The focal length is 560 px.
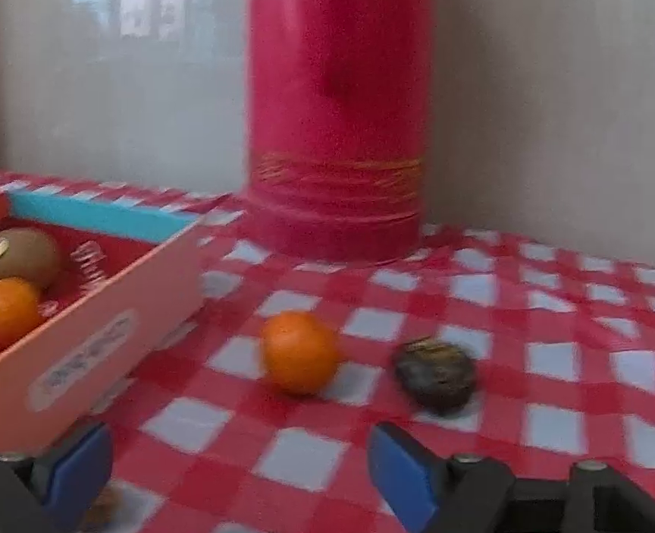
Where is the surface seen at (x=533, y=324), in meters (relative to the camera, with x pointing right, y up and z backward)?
(0.135, -0.036, -0.352)

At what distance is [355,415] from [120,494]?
0.116 meters

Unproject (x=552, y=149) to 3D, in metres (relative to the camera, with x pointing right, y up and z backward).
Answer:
(0.213, 0.110, -0.494)

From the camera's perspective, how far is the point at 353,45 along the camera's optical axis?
1.177 ft

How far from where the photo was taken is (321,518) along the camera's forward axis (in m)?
0.206

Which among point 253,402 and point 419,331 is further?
point 419,331

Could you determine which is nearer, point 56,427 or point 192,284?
point 56,427

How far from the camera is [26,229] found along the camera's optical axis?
33.8 cm

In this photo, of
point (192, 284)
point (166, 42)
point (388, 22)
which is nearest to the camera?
point (192, 284)

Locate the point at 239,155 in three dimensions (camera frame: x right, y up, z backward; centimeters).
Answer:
(-9.1, 11.8, -58.6)

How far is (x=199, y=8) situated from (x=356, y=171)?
0.288 meters

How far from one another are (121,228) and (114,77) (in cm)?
33.2

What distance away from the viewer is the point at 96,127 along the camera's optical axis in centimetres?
62.6

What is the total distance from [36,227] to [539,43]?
0.452 m

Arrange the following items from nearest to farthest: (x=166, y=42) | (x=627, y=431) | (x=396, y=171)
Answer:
(x=627, y=431) < (x=396, y=171) < (x=166, y=42)

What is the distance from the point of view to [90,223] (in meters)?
0.359

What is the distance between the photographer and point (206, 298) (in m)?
0.363

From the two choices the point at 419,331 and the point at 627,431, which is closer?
the point at 627,431

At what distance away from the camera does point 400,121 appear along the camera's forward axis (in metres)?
0.403

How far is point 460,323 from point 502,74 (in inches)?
10.24

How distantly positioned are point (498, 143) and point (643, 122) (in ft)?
0.480

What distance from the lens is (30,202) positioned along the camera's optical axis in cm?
36.9

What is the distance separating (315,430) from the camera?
25.5 cm
